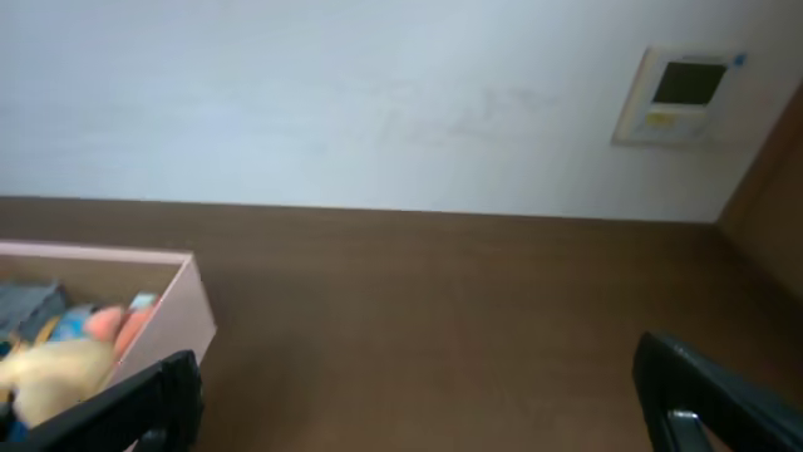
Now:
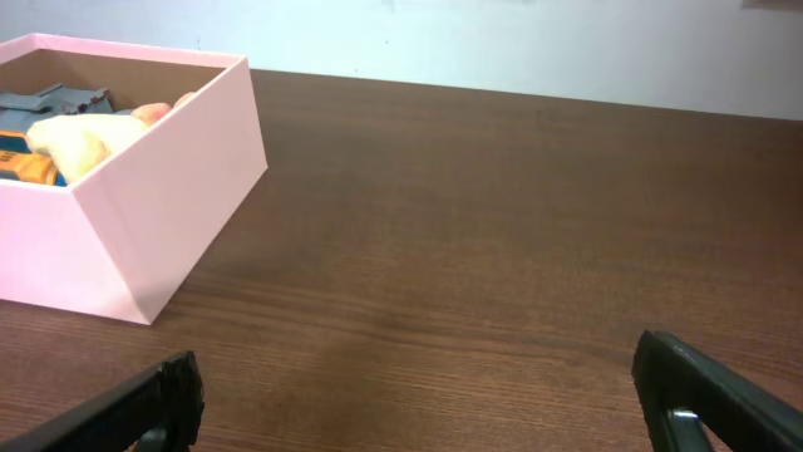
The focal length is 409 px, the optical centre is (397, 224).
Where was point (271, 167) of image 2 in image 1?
[220, 330]
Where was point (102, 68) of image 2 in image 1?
[54, 266]
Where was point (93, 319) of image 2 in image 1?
out of view
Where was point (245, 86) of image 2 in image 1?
[194, 281]
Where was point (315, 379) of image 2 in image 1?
out of view
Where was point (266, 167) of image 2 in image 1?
[215, 331]
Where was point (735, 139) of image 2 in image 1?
[623, 247]
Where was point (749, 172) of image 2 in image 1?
[633, 284]
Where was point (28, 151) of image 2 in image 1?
out of view
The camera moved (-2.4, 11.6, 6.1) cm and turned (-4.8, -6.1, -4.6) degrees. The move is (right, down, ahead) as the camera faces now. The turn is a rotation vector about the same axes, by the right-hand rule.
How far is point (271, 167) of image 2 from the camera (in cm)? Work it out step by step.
In image 1: (220, 330)
Lens distortion: small
With the camera's turn undone = (220, 330) rotated by (4.8, 6.1, 4.6) degrees = (266, 279)
Shift in y = 279 - 167 = 112 px
Pixels from centre = 279 - 224 = 55 px
Depth = (focal length * move down - pixels from centre * move ahead) / shift = (409 * 11.6 - 55 * 6.1) / 112 = (4744.4 - 335.5) / 112 = 4408.9 / 112 = 39.4 cm
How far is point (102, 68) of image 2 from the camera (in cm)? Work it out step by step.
In image 1: (54, 266)
Lens distortion: small
With the camera's turn undone = (54, 266) rotated by (4.8, 6.1, 4.6) degrees = (122, 206)
Shift in y = 206 - 68 = 138 px
Pixels from centre = 206 - 224 = -18 px
Depth = (focal length * move down - pixels from centre * move ahead) / shift = (409 * 11.6 - (-18) * 6.1) / 138 = (4744.4 - (-109.8)) / 138 = 4854.2 / 138 = 35.2 cm
